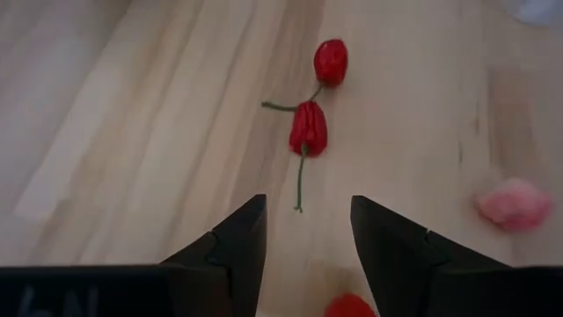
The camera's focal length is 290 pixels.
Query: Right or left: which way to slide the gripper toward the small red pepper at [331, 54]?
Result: Right.
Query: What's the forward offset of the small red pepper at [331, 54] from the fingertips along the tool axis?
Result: 3.0 inches.
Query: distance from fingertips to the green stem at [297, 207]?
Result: 1.6 inches.
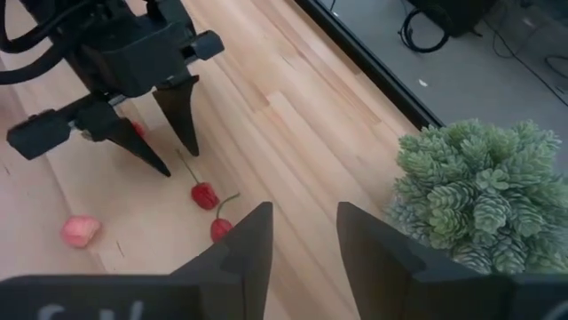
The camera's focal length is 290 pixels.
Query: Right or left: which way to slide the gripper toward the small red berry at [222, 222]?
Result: Left.
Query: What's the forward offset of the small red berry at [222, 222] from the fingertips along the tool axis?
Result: 5.0 inches.
